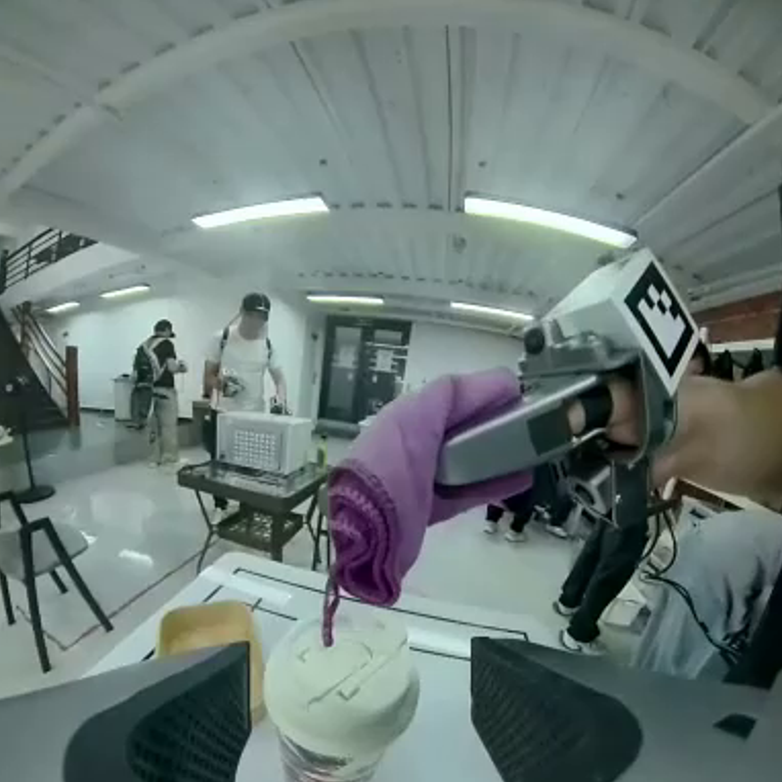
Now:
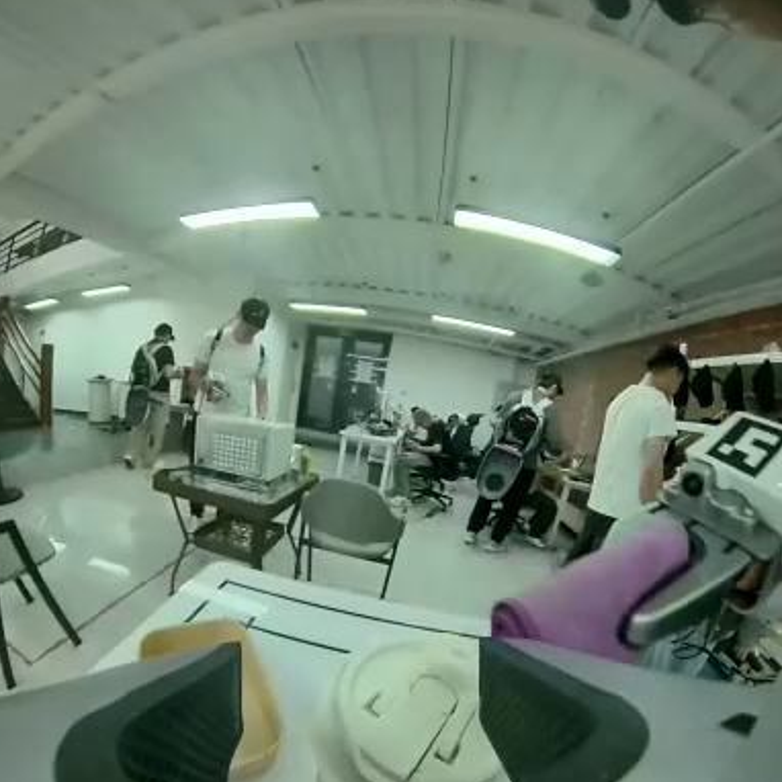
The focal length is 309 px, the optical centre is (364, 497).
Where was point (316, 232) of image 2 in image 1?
[327, 225]
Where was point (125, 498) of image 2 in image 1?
[152, 493]
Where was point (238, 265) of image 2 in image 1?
[252, 260]
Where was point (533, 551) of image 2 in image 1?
[553, 540]
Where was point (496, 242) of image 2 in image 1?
[510, 227]
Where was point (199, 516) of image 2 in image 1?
[223, 509]
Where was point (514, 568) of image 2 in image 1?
[534, 557]
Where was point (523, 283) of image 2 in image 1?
[540, 267]
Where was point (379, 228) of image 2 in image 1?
[391, 218]
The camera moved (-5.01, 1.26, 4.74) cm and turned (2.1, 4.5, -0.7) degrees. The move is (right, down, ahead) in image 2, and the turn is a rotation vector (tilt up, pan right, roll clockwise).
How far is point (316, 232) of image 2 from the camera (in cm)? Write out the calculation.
In image 1: (327, 225)
Lens distortion: too large to triangulate
Depth by eye ≈ 287.1 cm
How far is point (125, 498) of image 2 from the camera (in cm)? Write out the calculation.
In image 1: (152, 493)
Lens distortion: too large to triangulate
Depth by eye ≈ 251.8 cm
